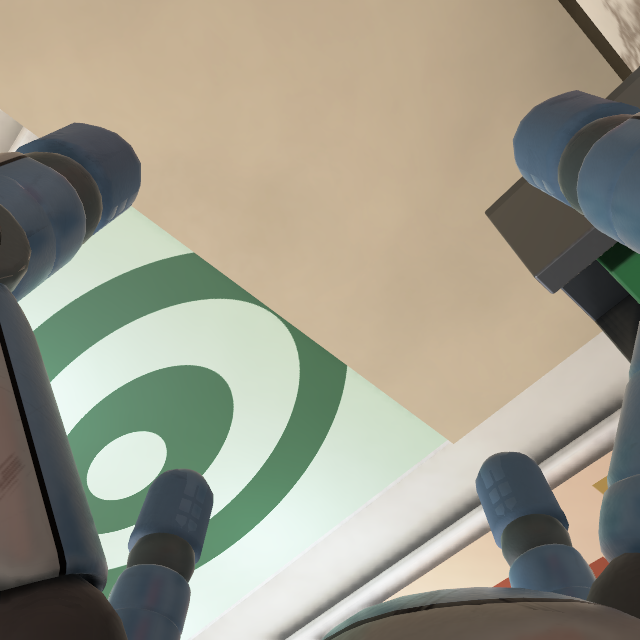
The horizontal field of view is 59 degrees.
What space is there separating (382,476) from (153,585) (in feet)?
3.03

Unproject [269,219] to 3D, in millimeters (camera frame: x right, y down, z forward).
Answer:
(-64, -127, 714)

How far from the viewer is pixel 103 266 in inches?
32.11

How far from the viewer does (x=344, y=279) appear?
2.483 ft

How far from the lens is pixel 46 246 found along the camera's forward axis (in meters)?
0.09

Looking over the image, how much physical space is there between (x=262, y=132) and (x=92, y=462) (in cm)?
68.0

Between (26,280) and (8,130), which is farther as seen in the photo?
(8,130)

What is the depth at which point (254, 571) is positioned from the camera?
1.16m

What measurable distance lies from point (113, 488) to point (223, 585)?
13.32 inches

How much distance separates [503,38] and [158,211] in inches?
17.61

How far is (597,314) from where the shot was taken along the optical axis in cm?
48.0

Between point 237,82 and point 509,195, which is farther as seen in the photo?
point 237,82

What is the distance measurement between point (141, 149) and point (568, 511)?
98.5 centimetres

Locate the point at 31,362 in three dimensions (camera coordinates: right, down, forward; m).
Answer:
(-0.034, 0.005, 0.066)

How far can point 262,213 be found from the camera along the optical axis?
0.71m

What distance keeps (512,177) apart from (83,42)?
0.52m

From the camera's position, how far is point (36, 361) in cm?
6.7

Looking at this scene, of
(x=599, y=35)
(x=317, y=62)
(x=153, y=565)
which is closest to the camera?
(x=153, y=565)

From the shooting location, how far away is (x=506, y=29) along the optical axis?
0.61 m

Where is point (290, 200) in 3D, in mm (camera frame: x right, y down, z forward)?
(-37, -149, 701)

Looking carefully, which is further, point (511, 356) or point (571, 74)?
point (511, 356)

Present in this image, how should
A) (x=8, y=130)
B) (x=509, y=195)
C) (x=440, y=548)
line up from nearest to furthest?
(x=509, y=195)
(x=8, y=130)
(x=440, y=548)

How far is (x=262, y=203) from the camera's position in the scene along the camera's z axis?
703mm
